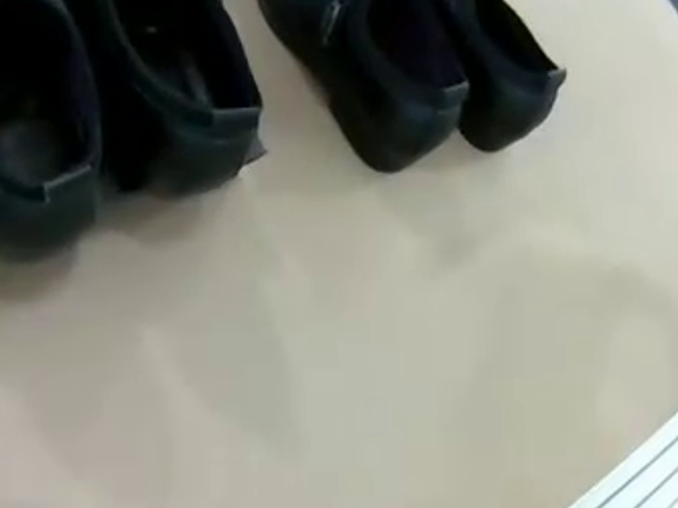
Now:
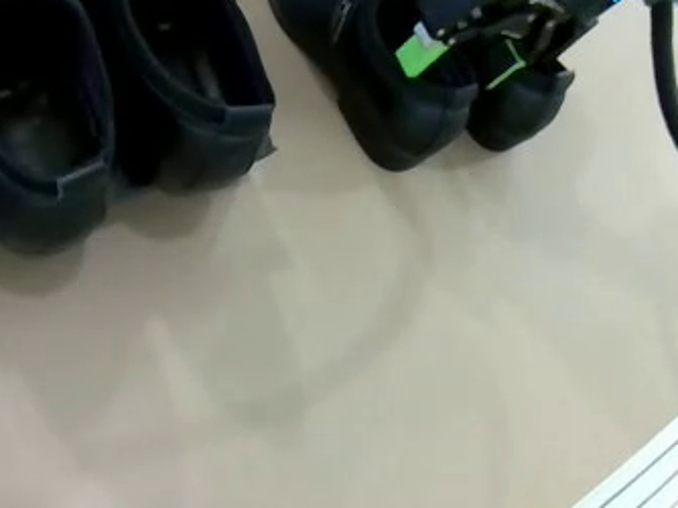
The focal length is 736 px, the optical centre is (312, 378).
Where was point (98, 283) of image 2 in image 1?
[90, 288]
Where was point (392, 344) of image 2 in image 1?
[386, 346]
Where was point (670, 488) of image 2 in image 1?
[669, 487]
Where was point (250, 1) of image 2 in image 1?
[239, 4]
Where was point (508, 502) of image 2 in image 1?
[504, 504]
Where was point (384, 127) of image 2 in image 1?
[376, 128]
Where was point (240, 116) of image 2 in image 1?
[228, 119]
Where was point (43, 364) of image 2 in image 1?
[36, 370]
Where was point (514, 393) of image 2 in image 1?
[509, 393]
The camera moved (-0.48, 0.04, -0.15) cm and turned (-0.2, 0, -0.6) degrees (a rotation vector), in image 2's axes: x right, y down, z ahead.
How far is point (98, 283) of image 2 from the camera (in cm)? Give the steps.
Same point in image 1: (90, 288)
Lens distortion: too large to triangulate
Depth by eye ~ 46.7 cm
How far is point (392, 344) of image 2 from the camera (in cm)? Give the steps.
Same point in image 1: (386, 346)
Lens distortion: small
Without the rotation = (386, 346) rotated by (0.2, 0, 0.6) degrees = (386, 344)
Disparity in x = 386 - 392 = -6 px, too small to triangulate
Depth by eye ~ 53.8 cm
